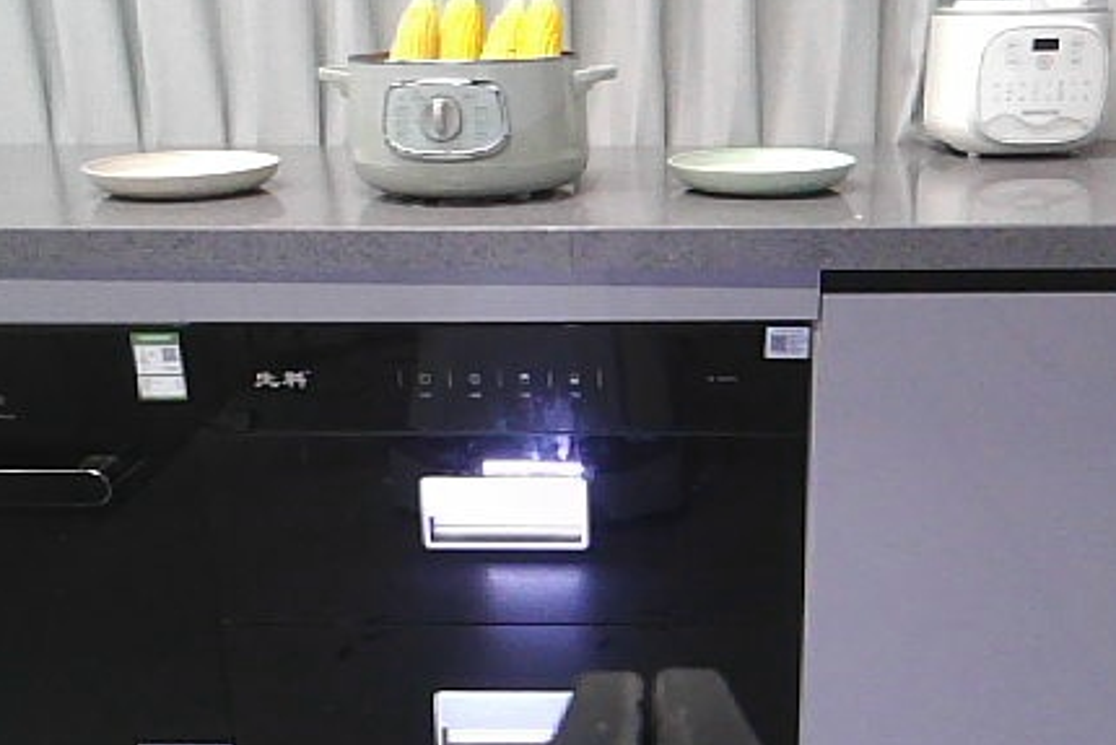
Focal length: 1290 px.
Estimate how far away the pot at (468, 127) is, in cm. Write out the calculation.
Physical span ≈ 12.3 cm
Opposite edges: (468, 63), (468, 195)
Apparent span = 195 - 63 = 132 px
Distance = focal length · physical span / apparent span = 1290 · 12.3 / 132 = 120.2 cm
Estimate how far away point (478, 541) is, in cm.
127.5
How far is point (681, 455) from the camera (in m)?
1.24
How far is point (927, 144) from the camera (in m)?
1.71
